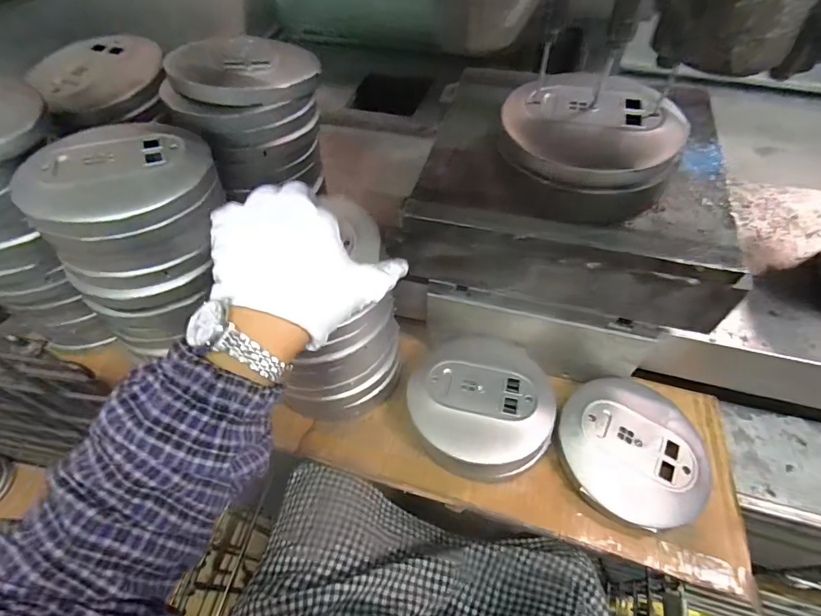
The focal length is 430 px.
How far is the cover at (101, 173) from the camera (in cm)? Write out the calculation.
Edge pixels: (11, 199), (212, 159)
True size: about 15.5 cm
Size in pixels = sqrt((212 - 11)^2 + (199 - 159)^2) = 205 px
Depth = focal length * true size / size in pixels = 430 * 15.5 / 205 = 32.5 cm
